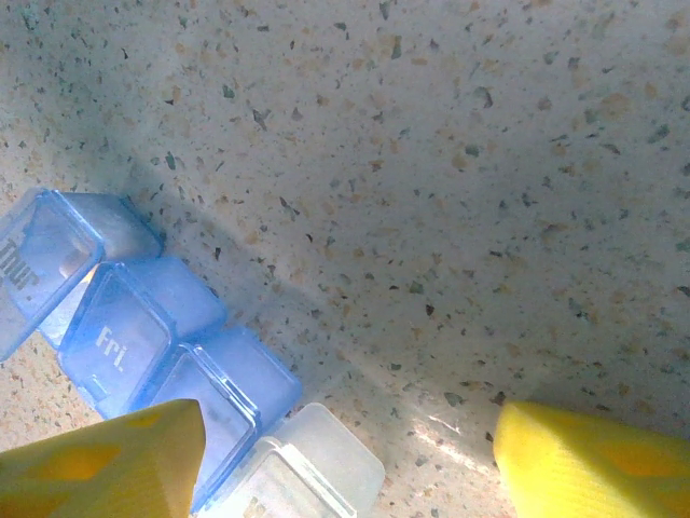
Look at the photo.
What is the true 3D distance from pixel (495, 82) to pixel (653, 442), in inches? Answer: 2.8
Give the 3D distance separating pixel (102, 414) and pixel (433, 365). [inches] Answer: 3.4
Can you tell how far pixel (102, 414) is from the camera, in inches? Answer: 4.3
depth of pixel (653, 442)
[inches] Answer: 2.7
